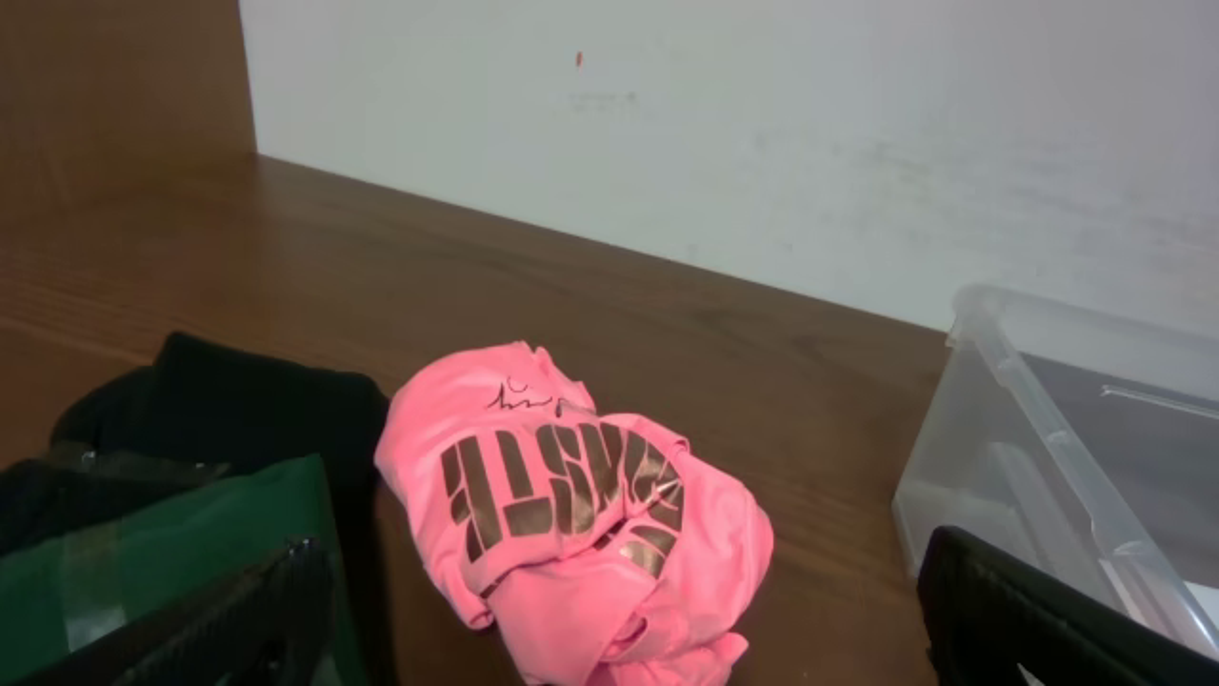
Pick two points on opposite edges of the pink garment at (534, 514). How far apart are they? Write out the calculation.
Real size ≈ 19.7 cm
Opposite edges: (386, 421), (743, 647)
Size in the image = sqrt((743 - 386)^2 + (647 - 421)^2) = 423 px
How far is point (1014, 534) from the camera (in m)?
0.25
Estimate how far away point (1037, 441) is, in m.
0.22
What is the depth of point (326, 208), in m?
0.59
